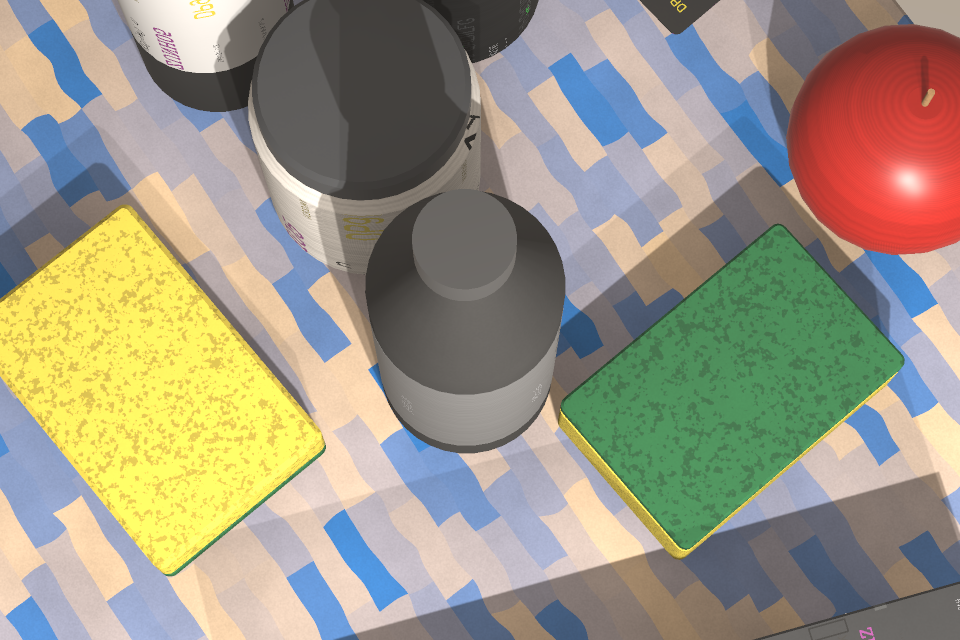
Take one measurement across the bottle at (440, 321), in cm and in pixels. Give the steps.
True size ≈ 5.9 cm
Opposite edges: (370, 321), (561, 321)
Size in pixels = 561 − 370 = 191 px
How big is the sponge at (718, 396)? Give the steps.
True size ≈ 10.6 cm
Opposite edges: (612, 487), (843, 290)
Size in pixels = √((843 − 612)² + (487 − 290)²) = 304 px
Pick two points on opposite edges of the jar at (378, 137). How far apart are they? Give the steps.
True size ≈ 7.6 cm
Opposite edges: (252, 137), (480, 137)
Size in pixels = 480 − 252 = 228 px
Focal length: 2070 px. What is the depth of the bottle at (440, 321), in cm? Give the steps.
Distance = focal length × true size / size in pixels = 2070 × 5.9 / 191 = 63.9 cm
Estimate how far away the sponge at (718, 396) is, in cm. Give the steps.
Distance = focal length × true size / size in pixels = 2070 × 10.6 / 304 = 72.2 cm
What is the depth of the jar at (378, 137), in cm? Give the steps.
Distance = focal length × true size / size in pixels = 2070 × 7.6 / 228 = 69.0 cm
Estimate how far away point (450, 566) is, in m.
0.732
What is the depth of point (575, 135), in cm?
77.3
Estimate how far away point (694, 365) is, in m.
0.718
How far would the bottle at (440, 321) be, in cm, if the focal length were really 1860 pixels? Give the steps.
Distance = focal length × true size / size in pixels = 1860 × 5.9 / 191 = 57.5 cm
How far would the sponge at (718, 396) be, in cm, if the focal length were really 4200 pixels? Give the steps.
Distance = focal length × true size / size in pixels = 4200 × 10.6 / 304 = 146.4 cm
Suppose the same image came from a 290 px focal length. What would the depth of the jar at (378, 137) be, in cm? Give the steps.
Distance = focal length × true size / size in pixels = 290 × 7.6 / 228 = 9.7 cm
